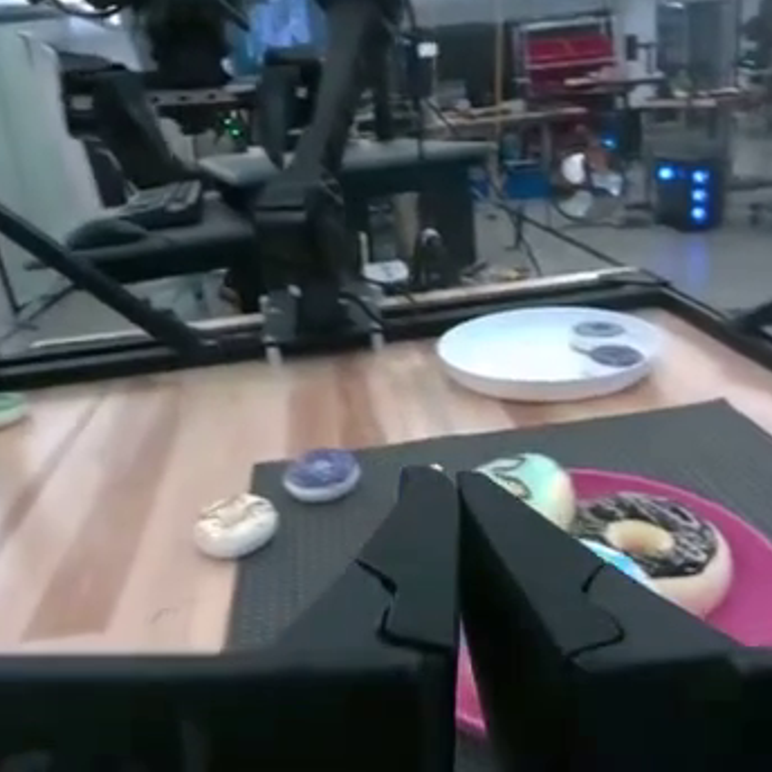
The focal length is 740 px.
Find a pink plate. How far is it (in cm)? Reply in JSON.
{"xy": [764, 613], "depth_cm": 31.4}
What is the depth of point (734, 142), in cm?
377.4
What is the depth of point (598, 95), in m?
3.660
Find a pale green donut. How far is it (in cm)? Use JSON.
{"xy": [524, 472], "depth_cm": 36.8}
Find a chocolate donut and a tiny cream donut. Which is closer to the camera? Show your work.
Chocolate donut: at (647, 526), depth ≈ 35.7 cm
Tiny cream donut: at (234, 528), depth ≈ 42.4 cm
Compare the depths: 35.7 < 42.4
Closer to the camera: chocolate donut
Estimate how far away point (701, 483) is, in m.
0.444
